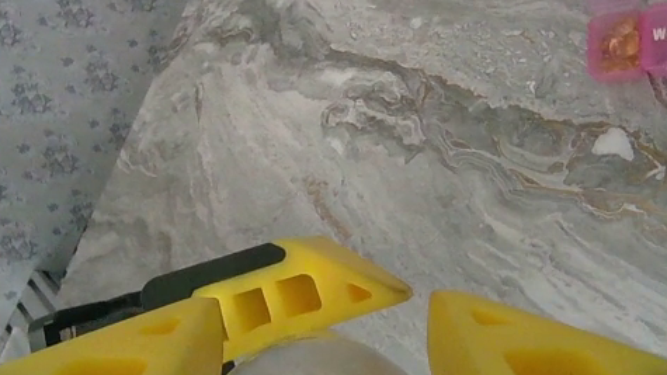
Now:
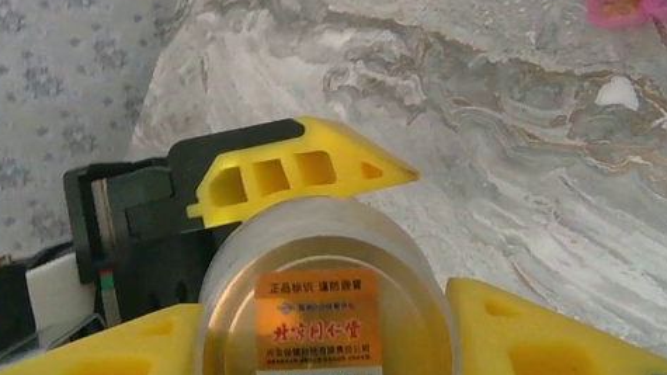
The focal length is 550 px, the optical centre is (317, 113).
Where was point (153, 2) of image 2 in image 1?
[150, 29]
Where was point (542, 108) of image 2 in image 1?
[540, 154]
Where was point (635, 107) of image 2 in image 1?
[630, 158]
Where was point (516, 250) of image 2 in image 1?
[510, 292]
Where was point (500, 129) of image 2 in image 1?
[498, 173]
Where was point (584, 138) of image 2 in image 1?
[580, 185]
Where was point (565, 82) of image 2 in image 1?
[562, 130]
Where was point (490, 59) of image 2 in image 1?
[490, 105]
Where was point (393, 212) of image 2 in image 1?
[387, 249]
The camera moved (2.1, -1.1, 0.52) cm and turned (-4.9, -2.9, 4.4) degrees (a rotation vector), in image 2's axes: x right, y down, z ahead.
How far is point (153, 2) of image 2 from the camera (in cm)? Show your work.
In image 1: (150, 29)
Lens distortion: small
With the camera's turn undone = (150, 29) rotated by (4.9, 2.9, -4.4) degrees = (170, -6)
Parallax in x = 170 - 153 = 17 px
Pixels from centre = 170 - 317 = -147 px
Depth = (focal length × move right - pixels from centre × move ahead) / parallax = (550 × 2.1 - (-147) × 0.52) / 17 = (1155 - (-76.44)) / 17 = 1231.44 / 17 = 72.4 cm
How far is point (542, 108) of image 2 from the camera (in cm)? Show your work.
In image 1: (540, 154)
Lens distortion: small
With the camera's turn undone = (540, 154) rotated by (4.9, 2.9, -4.4) degrees = (574, 89)
Parallax in x = 574 - 542 = 32 px
Pixels from centre = 574 - 317 = 257 px
Depth = (focal length × move right - pixels from centre × move ahead) / parallax = (550 × 2.1 - 257 × 0.52) / 32 = (1155 - 133.64) / 32 = 1021.36 / 32 = 31.9 cm
